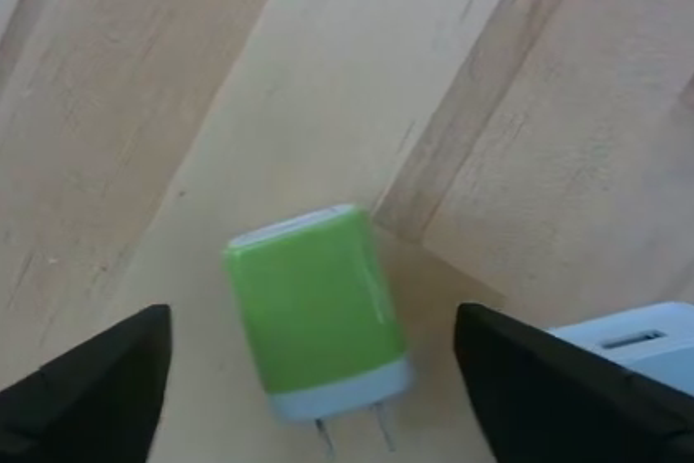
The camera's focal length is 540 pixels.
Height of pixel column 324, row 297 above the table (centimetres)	3
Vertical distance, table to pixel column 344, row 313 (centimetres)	3
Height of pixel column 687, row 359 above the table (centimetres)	2
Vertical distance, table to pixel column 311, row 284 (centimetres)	3
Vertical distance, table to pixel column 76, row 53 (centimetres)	0
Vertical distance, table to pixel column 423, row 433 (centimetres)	0
